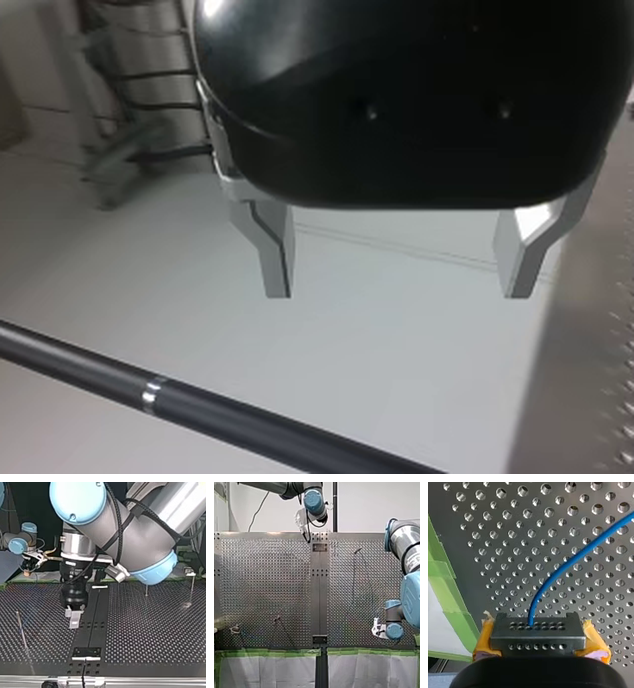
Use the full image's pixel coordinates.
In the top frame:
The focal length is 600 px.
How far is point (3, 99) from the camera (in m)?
2.24
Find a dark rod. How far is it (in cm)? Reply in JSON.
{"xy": [175, 402], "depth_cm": 44.0}
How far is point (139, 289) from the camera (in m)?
1.61
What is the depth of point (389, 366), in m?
1.34
